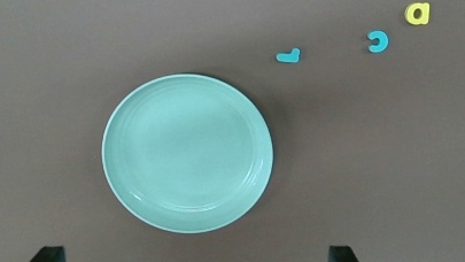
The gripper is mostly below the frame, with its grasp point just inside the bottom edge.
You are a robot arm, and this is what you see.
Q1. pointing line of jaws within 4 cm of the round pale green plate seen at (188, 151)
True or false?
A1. false

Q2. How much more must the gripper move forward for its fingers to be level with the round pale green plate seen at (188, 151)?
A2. 37.1 cm

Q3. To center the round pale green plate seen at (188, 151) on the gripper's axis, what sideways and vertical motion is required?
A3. left by 3.6 cm, down by 4.7 cm

